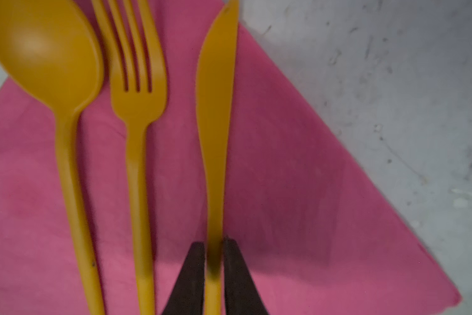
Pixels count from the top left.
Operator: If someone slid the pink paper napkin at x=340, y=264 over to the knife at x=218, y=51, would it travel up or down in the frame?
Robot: up
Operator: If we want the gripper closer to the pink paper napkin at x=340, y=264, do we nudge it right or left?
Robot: right
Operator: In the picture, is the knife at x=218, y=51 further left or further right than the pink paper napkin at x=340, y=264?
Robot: left
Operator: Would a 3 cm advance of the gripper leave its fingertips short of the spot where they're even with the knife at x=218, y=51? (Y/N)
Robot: N
